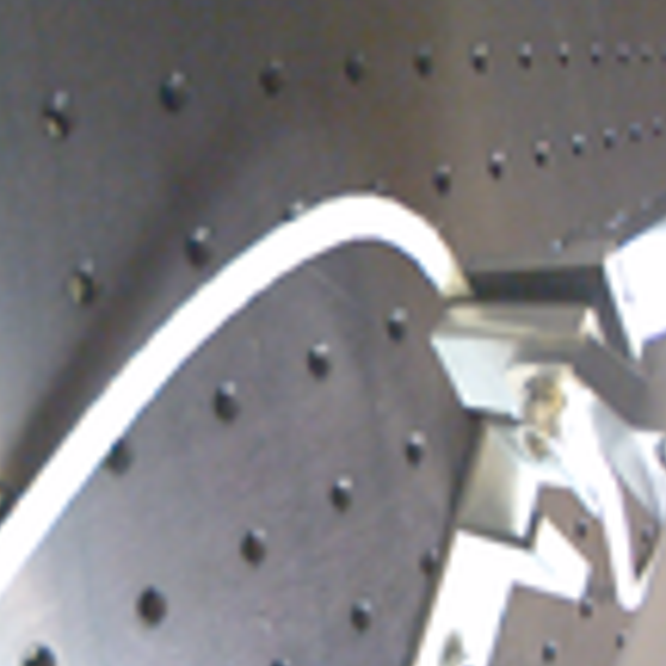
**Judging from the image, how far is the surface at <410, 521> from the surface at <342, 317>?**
1.8 inches

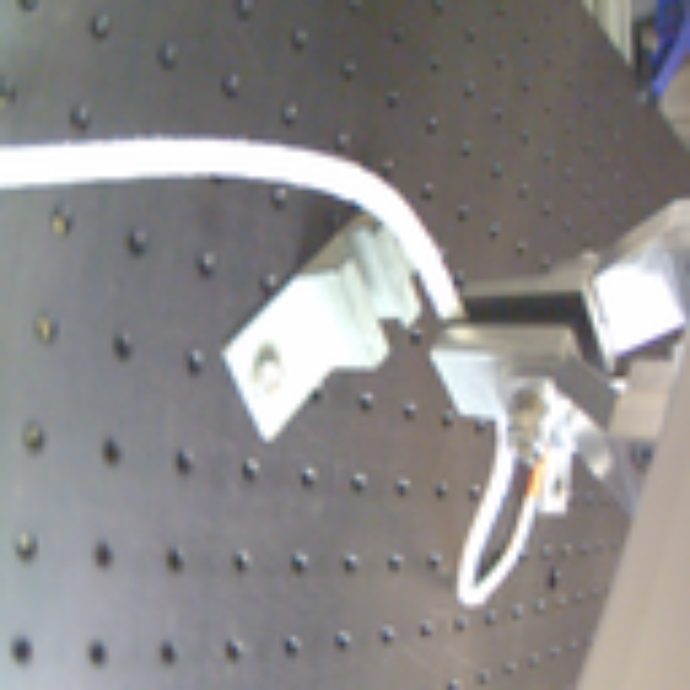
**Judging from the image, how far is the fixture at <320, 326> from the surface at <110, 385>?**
3.0 inches

